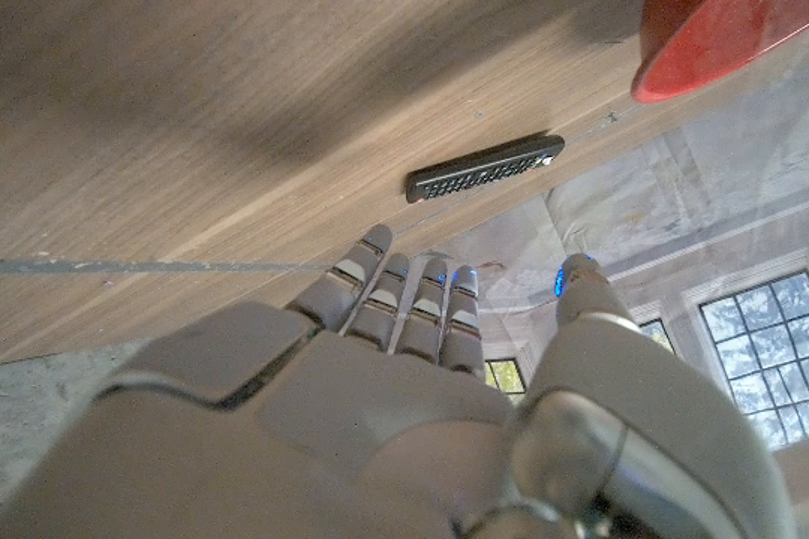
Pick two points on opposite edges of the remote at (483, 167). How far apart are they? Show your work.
True size ≈ 16.9 cm
Edge pixels: (407, 191), (564, 142)
Size in pixels = √((564 - 407)² + (191 - 142)²) = 164 px
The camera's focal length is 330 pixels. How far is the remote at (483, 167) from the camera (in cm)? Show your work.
Distance = focal length × true size / size in pixels = 330 × 16.9 / 164 = 34.0 cm
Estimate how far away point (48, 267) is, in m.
0.202
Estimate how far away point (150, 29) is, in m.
0.106
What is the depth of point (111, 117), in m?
0.129
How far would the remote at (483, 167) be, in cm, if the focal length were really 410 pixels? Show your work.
Distance = focal length × true size / size in pixels = 410 × 16.9 / 164 = 42.2 cm
